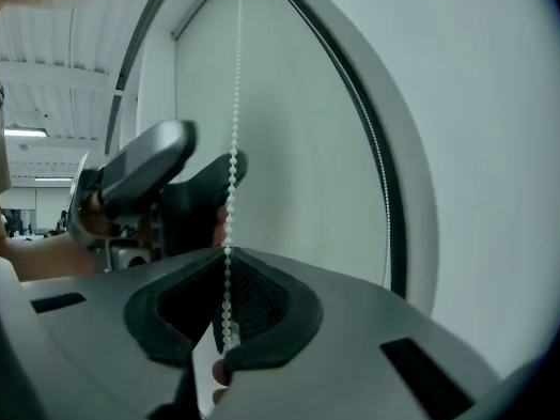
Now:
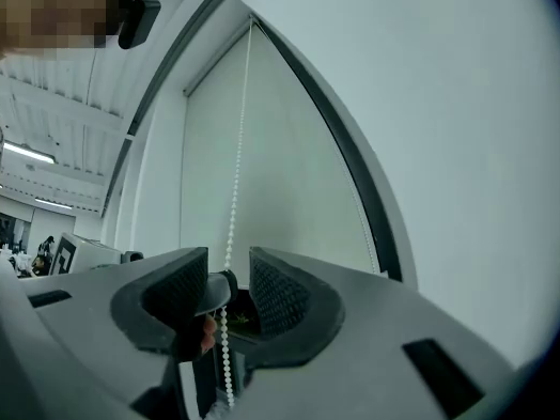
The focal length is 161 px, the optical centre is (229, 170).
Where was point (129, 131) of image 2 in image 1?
[118, 87]
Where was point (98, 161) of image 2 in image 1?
[90, 125]
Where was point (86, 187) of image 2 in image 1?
[82, 155]
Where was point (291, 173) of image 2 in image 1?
[290, 95]
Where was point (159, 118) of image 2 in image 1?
[149, 63]
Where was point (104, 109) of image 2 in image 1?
[88, 68]
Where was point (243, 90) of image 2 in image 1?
[237, 24]
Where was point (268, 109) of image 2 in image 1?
[265, 39]
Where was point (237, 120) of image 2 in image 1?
[233, 53]
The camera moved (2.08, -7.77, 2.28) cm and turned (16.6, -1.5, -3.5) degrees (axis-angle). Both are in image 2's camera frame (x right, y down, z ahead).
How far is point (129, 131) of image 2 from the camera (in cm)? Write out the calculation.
Same point in image 1: (118, 87)
Lens distortion: too large to triangulate
Depth by eye ≈ 187.6 cm
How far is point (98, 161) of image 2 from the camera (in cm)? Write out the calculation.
Same point in image 1: (90, 125)
Lens distortion: too large to triangulate
Depth by eye ≈ 257.6 cm
